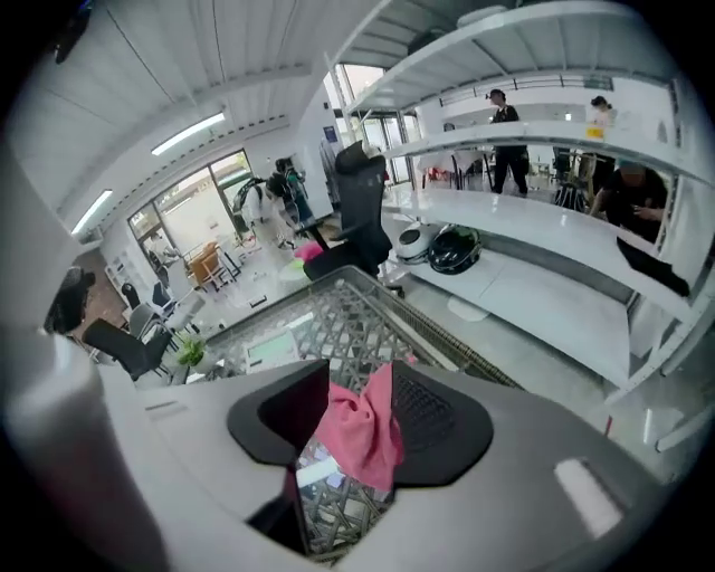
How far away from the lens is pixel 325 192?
12.948 ft

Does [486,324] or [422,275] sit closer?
[486,324]

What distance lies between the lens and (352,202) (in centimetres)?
115.1

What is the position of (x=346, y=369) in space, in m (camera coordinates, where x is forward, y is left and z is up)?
(0.283, 0.020, -0.164)

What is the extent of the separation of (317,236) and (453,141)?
3.537ft

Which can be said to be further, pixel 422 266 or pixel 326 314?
pixel 422 266

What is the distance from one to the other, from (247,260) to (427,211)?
4.037 m

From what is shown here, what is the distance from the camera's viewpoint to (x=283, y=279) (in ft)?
5.478

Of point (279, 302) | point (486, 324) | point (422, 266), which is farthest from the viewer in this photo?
point (422, 266)

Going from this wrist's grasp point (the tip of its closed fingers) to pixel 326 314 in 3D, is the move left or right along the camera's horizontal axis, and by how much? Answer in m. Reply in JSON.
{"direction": "left", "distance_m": 0.074}

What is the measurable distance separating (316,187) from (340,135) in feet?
5.608

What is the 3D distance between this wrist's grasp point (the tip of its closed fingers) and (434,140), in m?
0.960

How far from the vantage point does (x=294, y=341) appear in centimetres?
30.7

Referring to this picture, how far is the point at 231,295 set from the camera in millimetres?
2374

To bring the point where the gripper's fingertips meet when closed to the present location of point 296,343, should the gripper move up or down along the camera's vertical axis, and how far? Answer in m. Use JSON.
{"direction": "down", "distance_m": 0.075}

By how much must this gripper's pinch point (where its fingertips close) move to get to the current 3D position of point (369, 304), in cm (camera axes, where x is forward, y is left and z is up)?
(30.2, -3.4, -1.0)

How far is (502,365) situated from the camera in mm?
647

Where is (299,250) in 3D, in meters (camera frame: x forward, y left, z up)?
(1.785, 0.642, 0.310)

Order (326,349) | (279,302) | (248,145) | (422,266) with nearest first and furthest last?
(326,349) → (279,302) → (422,266) → (248,145)

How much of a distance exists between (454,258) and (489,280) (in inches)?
11.08

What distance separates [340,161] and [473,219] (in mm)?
965

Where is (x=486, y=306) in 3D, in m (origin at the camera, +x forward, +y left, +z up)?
(0.820, -0.736, -0.160)

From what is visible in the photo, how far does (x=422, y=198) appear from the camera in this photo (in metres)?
1.202

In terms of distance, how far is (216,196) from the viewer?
3045 mm

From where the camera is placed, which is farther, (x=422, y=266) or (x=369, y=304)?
(x=422, y=266)

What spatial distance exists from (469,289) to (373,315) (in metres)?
0.871

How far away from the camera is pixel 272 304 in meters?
0.500
